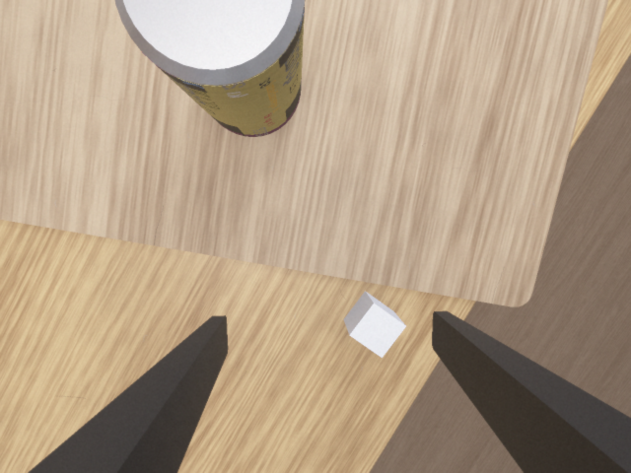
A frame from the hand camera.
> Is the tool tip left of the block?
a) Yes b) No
a)
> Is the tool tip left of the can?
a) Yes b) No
b)
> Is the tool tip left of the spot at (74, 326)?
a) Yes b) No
b)
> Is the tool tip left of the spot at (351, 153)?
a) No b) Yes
b)
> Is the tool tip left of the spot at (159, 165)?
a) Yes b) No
b)
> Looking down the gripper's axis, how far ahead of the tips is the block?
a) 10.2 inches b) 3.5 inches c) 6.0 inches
b)
